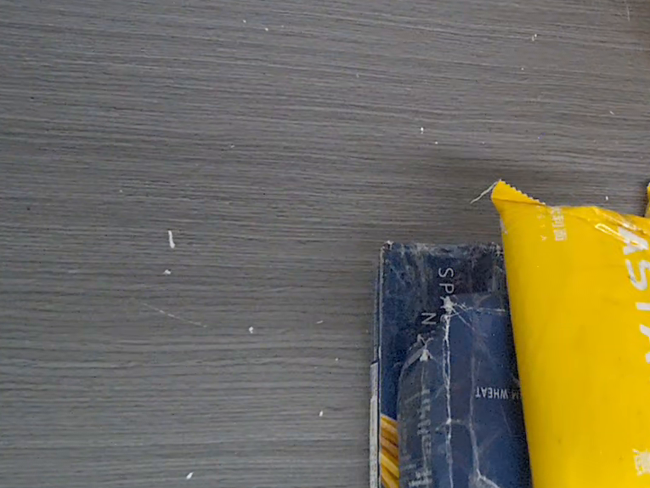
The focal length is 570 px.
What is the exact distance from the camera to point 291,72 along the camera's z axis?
15.16 inches

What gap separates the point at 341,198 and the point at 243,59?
0.110 m

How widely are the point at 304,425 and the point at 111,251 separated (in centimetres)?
14.1

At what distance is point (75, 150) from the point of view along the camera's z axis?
1.224 feet

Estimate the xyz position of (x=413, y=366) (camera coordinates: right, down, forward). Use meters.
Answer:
(0.042, 0.050, 0.251)

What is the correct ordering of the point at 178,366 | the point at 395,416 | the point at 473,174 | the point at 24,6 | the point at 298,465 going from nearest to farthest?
the point at 395,416 → the point at 298,465 → the point at 178,366 → the point at 473,174 → the point at 24,6

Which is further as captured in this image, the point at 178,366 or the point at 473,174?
the point at 473,174

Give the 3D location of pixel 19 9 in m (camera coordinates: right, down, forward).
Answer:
(-0.180, -0.136, 0.406)

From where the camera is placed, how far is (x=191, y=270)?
346mm

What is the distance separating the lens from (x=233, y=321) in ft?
1.102

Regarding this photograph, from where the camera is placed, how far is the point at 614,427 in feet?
0.655

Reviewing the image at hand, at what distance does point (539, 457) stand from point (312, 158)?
221 millimetres

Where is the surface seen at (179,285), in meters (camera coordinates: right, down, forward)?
(-0.075, 0.021, 0.344)

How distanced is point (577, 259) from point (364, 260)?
140 mm

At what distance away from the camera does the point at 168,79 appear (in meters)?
0.386

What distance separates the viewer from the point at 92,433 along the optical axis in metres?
0.322

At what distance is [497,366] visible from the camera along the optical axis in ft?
0.771

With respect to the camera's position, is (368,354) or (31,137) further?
(31,137)

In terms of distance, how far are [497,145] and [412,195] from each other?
68mm

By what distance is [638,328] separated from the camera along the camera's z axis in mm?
216

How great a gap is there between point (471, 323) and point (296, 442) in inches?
4.97

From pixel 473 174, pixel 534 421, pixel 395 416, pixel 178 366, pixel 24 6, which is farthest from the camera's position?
pixel 24 6

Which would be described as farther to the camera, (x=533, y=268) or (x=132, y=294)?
(x=132, y=294)
